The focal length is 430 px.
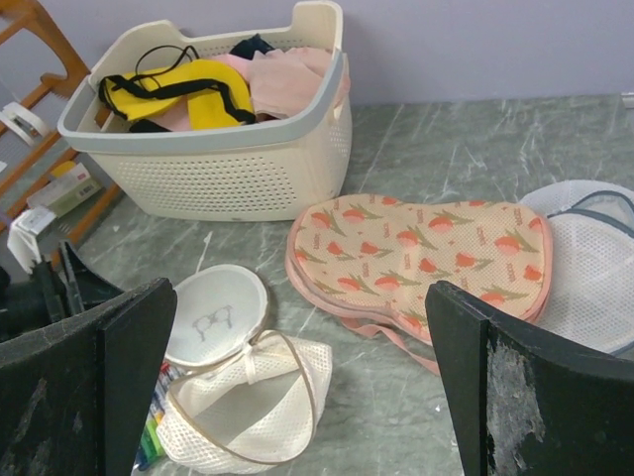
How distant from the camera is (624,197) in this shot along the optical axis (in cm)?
47.2

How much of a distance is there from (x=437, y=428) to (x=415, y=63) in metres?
0.530

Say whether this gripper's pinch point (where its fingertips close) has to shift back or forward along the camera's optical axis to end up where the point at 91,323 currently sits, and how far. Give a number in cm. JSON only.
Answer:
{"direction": "back", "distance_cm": 5.1}

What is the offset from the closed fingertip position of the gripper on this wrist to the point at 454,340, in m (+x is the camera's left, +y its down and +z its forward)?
(-0.044, 0.011, -0.030)

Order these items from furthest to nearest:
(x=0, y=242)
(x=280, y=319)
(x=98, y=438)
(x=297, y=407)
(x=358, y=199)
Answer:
(x=0, y=242) > (x=358, y=199) > (x=280, y=319) > (x=297, y=407) > (x=98, y=438)

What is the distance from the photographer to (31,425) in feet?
0.246

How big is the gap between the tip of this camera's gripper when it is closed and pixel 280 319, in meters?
0.416

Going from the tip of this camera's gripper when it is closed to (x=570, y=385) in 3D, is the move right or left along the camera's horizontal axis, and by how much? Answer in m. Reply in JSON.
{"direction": "right", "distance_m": 0.045}

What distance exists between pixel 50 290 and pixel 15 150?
12.46 inches

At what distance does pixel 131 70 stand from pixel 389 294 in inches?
21.28

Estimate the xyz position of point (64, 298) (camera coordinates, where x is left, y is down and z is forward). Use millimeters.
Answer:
(260, 63, 440)

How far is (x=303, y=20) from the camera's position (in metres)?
0.624

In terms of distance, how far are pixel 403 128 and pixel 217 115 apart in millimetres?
299

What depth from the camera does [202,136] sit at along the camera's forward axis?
48.9 cm

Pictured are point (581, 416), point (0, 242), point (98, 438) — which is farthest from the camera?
point (0, 242)

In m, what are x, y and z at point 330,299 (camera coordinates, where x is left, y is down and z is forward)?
(-0.016, 0.073, 0.510)

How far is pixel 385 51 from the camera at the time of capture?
67.0 cm

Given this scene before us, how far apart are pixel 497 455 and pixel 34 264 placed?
0.516 m

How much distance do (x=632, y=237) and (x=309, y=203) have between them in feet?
1.229

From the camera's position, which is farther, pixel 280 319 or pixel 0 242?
pixel 0 242

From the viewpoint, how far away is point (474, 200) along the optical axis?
1.763 ft

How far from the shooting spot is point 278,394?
49.5cm

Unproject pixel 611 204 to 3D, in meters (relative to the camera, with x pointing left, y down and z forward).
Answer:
(-0.328, -0.037, 0.475)

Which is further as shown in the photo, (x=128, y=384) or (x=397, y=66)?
(x=397, y=66)

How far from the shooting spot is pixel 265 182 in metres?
0.562

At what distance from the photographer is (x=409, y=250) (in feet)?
1.783

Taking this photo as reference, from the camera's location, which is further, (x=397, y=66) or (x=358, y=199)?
(x=397, y=66)
